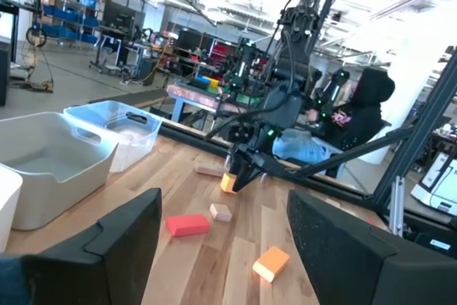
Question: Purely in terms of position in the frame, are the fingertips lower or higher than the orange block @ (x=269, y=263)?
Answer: The fingertips are higher in the frame.

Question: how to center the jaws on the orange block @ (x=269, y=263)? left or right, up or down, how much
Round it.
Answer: Adjust 8 cm to the right and 21 cm down.

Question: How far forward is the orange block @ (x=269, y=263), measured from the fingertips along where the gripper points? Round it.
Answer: Close to 20 cm.

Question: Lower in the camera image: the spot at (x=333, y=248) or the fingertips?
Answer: The spot at (x=333, y=248) is lower in the camera image.

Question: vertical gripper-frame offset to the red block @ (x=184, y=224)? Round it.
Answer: About 17 cm down.

